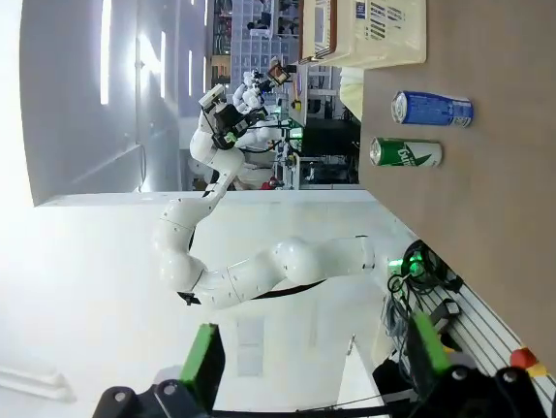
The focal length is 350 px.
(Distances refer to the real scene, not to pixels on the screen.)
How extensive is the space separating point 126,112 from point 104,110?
22.04 inches

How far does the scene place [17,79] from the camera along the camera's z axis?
1.500 metres

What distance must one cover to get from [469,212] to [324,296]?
1.660 metres

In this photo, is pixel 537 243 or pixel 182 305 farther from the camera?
pixel 182 305

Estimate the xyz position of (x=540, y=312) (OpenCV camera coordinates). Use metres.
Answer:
(0.324, 0.128, 0.336)

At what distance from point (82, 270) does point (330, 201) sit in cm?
151.7

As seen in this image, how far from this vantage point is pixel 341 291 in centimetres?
207.9

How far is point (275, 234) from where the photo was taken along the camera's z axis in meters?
1.913

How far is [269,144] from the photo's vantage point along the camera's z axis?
2.864m

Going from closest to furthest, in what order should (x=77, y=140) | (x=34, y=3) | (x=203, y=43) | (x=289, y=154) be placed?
(x=34, y=3) → (x=77, y=140) → (x=289, y=154) → (x=203, y=43)

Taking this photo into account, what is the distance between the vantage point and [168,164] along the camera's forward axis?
467.7cm

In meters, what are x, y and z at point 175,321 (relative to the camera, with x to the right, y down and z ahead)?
(-0.634, 0.688, 2.030)

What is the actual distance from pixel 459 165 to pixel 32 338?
275.4 cm

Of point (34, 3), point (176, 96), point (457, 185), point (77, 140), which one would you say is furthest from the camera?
point (176, 96)

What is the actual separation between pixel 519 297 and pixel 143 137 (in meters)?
3.994

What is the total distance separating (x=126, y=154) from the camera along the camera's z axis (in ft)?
10.847

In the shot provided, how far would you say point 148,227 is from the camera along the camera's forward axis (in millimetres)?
1836

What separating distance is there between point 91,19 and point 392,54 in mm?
2723

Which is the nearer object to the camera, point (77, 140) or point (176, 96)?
point (77, 140)

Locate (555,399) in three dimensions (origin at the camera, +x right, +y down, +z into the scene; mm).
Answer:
(411, 283, 347)

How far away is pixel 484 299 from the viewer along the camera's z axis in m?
0.456

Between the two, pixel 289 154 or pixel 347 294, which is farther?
pixel 289 154

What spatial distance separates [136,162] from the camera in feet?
11.815
